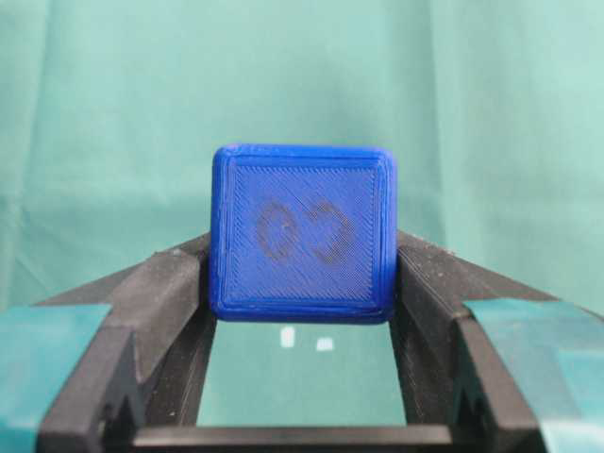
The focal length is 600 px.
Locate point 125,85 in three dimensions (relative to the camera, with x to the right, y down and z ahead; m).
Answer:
(-0.099, -0.082, 0.357)

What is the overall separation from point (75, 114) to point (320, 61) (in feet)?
0.488

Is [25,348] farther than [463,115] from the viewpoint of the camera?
No

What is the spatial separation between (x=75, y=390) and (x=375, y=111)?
0.956ft

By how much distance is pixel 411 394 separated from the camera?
13.5 centimetres

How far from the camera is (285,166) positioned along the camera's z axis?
13.5cm

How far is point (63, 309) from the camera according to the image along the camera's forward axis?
9.7cm

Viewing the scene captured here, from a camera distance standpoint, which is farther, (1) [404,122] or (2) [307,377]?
(1) [404,122]

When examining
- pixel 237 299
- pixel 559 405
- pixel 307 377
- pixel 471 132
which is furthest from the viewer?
pixel 471 132

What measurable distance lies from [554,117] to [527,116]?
16 mm

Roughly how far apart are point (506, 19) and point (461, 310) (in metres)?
0.317

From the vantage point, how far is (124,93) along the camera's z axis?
356 mm

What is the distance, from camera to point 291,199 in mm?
134

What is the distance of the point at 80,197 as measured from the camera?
340 mm

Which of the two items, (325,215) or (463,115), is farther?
(463,115)

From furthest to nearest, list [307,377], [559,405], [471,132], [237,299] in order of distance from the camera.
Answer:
[471,132] > [307,377] > [237,299] > [559,405]

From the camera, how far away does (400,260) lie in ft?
0.454

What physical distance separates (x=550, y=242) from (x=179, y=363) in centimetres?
26.6

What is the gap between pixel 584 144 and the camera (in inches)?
13.75

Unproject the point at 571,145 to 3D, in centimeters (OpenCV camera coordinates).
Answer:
(16.3, -4.5, 34.9)

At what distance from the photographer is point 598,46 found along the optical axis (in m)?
0.366

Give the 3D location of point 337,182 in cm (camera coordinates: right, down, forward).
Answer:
(1.0, -0.9, 13.4)

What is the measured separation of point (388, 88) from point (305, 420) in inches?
7.66
